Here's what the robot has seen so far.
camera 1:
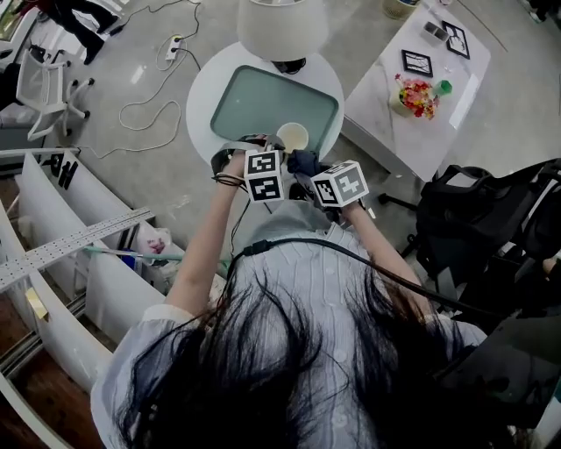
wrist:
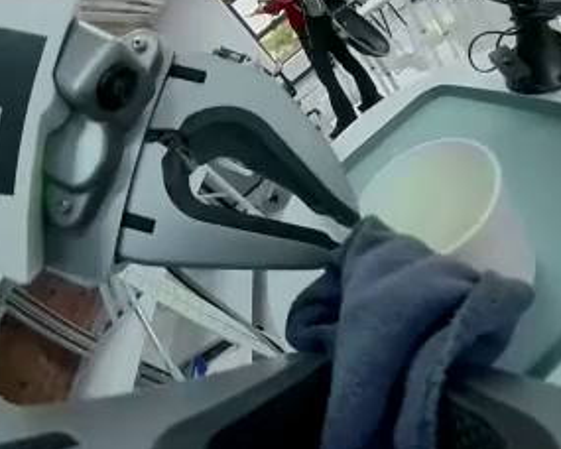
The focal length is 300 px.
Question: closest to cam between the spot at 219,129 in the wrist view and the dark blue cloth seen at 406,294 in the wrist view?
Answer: the dark blue cloth seen at 406,294 in the wrist view

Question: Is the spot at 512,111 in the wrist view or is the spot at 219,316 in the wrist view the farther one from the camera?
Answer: the spot at 219,316 in the wrist view

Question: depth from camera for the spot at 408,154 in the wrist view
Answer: 155 millimeters

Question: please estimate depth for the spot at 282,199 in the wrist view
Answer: 2198 millimeters

